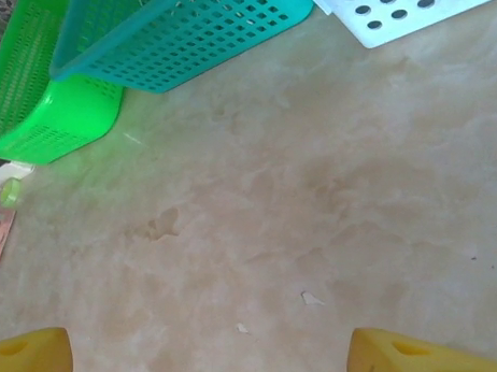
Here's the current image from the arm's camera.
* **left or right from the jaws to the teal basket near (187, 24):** left
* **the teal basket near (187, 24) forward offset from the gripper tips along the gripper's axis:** 276 mm
